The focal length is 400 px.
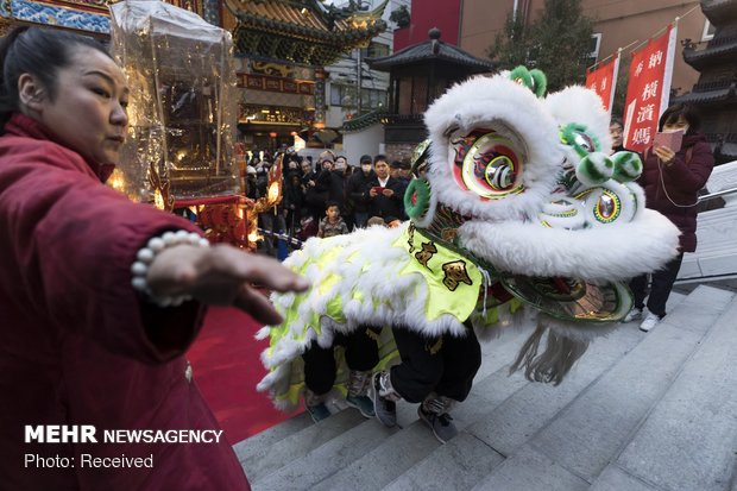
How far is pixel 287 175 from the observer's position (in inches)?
270

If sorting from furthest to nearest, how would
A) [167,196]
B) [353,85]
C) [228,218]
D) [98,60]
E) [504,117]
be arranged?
[353,85] > [228,218] > [167,196] > [504,117] > [98,60]

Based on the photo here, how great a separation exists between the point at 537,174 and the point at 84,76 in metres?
1.37

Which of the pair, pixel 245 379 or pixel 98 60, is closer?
pixel 98 60

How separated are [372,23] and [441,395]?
1391 centimetres

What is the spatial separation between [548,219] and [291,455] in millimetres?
1815

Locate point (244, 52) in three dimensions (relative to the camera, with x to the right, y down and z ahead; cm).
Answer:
(-392, -608, 1270)

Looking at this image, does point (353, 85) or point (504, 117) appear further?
point (353, 85)

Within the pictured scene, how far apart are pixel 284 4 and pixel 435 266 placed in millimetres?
13389

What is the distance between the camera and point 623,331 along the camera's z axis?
3273 mm

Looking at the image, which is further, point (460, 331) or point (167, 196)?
point (167, 196)

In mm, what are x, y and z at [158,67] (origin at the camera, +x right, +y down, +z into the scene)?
(-2278, -1936, 4367)

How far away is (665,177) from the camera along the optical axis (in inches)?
122

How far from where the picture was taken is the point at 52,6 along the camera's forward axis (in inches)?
290

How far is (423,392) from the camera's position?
174 centimetres

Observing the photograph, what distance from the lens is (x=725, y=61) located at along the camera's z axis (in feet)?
31.2

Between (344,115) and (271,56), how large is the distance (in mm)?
7828

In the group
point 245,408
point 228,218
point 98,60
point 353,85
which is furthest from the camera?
point 353,85

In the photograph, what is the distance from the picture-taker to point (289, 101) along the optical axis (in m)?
14.1

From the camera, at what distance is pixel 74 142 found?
2.61 ft

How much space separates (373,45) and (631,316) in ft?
77.6

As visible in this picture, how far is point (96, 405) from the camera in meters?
0.80

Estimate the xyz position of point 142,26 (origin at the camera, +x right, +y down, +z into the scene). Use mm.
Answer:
(-2342, -2263, 4160)
